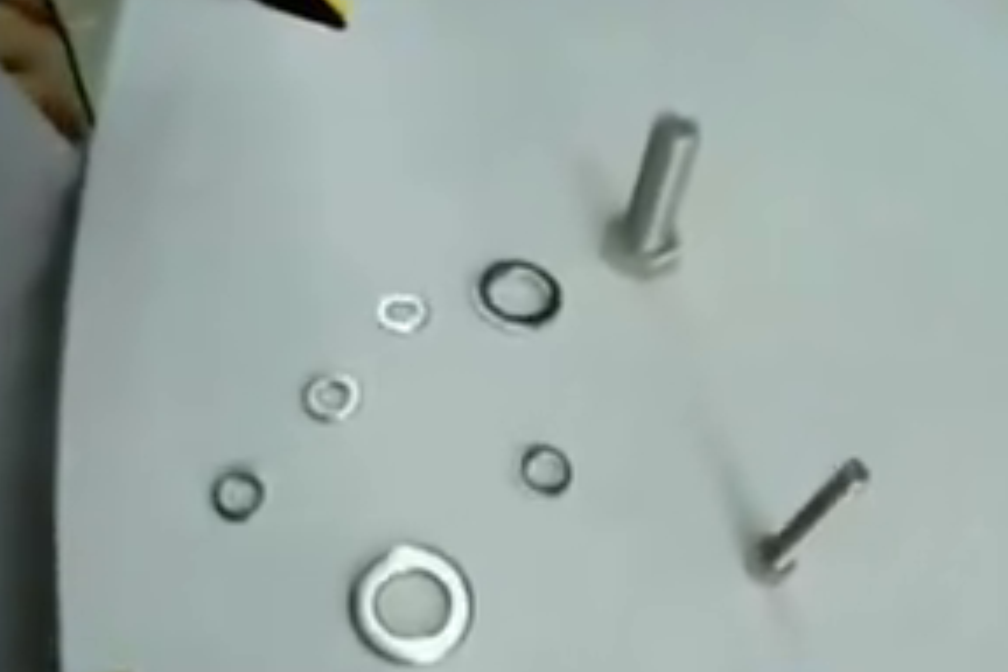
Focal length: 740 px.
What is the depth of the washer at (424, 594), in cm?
21.7
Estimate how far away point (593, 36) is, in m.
0.413
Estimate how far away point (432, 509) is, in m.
0.225
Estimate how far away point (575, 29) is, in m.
0.417
